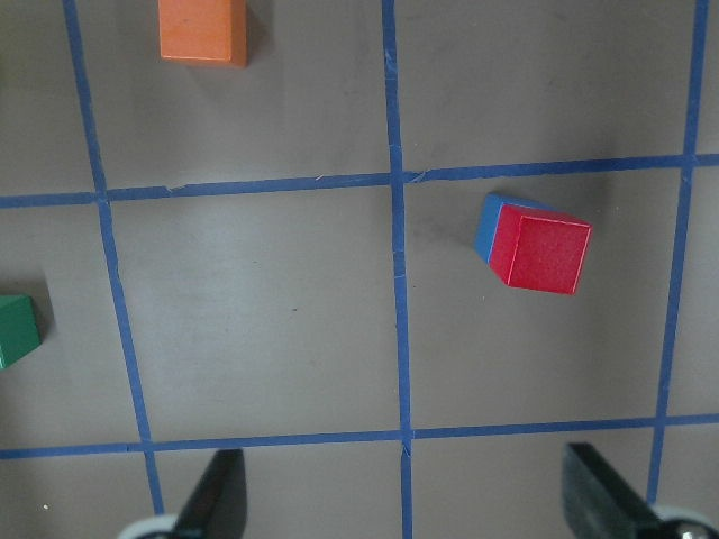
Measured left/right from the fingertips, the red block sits 10.5 cm to the right.
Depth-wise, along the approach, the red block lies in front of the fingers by 19.0 cm.
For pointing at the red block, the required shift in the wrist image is up.
